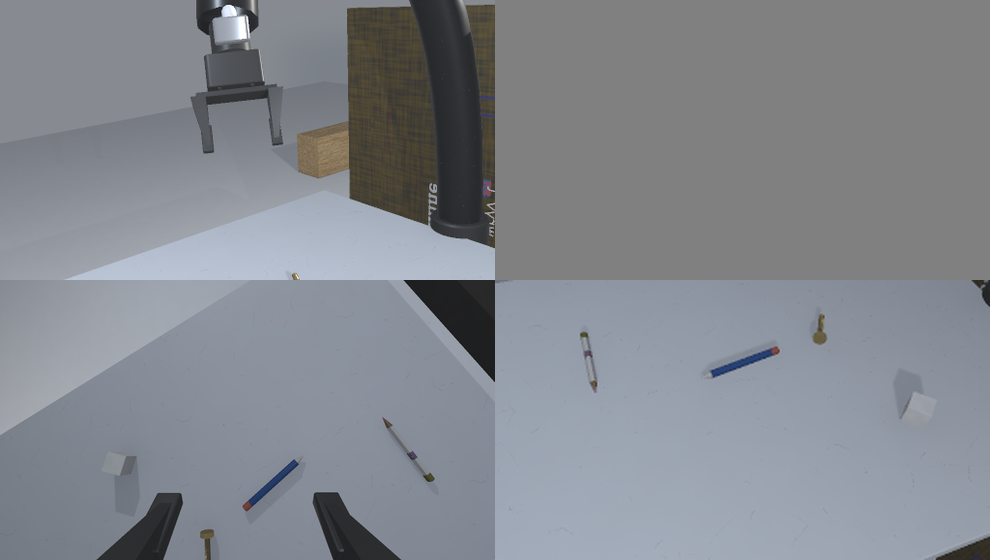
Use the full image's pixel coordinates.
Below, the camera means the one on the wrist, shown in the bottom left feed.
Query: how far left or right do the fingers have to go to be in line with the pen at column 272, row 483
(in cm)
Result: About 3.6 centimeters right, I think.
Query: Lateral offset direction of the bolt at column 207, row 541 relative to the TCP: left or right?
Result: Left!
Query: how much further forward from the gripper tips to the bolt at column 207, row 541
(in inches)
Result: Something like 5.3 inches.
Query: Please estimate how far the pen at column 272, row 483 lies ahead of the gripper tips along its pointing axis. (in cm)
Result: Approx. 17.5 centimeters.
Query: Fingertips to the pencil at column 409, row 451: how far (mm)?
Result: Approximately 319 millimeters.
